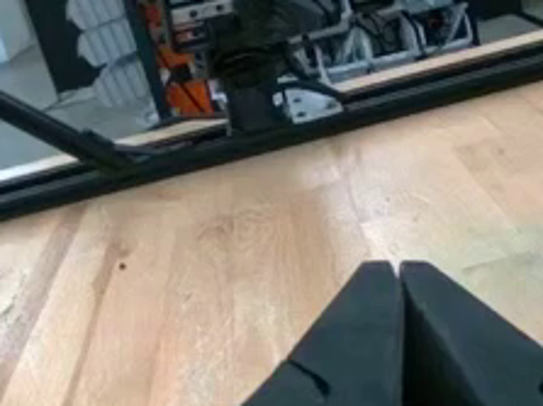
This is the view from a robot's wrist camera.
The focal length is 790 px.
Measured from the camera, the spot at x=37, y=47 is 5357 mm away.
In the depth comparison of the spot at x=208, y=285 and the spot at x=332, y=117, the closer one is the spot at x=208, y=285.
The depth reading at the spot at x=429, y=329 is 83 mm.
